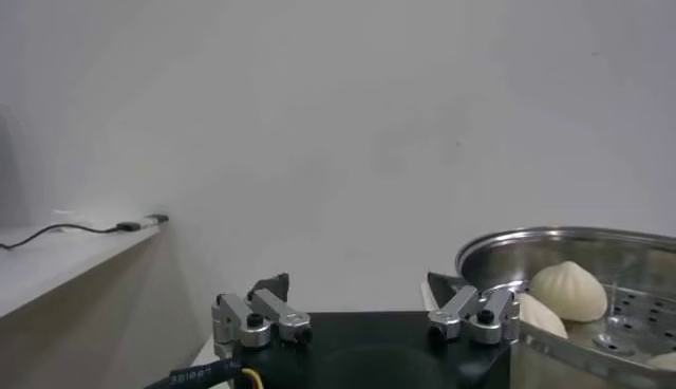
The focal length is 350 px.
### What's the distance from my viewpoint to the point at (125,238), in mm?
556 mm from the camera.

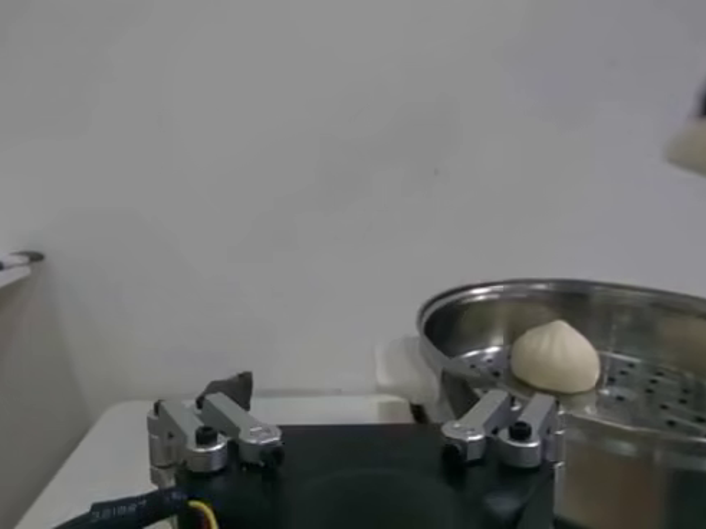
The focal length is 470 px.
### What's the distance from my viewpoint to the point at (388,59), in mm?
606 mm from the camera.

